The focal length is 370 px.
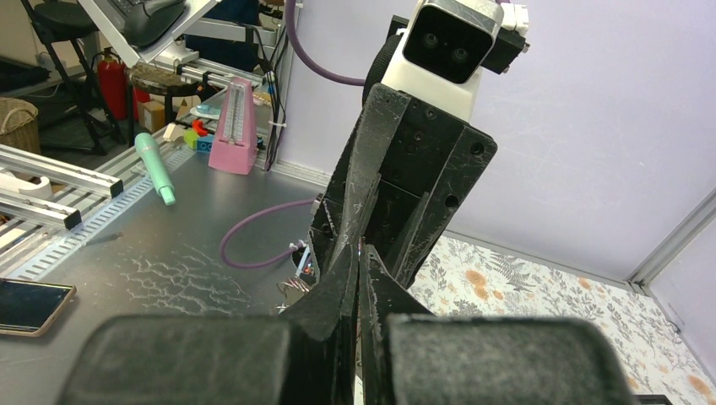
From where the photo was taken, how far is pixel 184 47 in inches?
50.90

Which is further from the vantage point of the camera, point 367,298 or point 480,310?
point 480,310

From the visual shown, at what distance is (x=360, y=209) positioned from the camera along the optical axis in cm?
17.9

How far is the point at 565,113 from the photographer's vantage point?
778mm

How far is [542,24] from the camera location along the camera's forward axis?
0.697 metres

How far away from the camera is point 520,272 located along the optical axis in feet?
2.716

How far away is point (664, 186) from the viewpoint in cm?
83.0

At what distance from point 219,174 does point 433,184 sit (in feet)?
2.384

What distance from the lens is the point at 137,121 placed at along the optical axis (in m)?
2.326

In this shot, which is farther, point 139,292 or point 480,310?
point 480,310

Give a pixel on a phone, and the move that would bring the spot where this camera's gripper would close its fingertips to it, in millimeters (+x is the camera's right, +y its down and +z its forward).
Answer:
(29, 304), offset (-430, 109, 320)

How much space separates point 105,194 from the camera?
67.5 centimetres

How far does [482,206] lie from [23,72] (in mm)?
2538

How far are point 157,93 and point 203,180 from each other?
2.686 ft

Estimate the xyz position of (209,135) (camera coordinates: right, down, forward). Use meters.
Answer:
(-0.373, -0.175, 0.894)

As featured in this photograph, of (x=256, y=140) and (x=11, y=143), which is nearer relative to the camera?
(x=256, y=140)

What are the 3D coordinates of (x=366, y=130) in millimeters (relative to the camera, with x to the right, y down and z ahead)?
(3, -40, 192)

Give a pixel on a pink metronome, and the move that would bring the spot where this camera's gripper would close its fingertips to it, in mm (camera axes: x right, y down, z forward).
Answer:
(234, 126), offset (-280, -194, 654)

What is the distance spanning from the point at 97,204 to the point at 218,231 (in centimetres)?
21.9
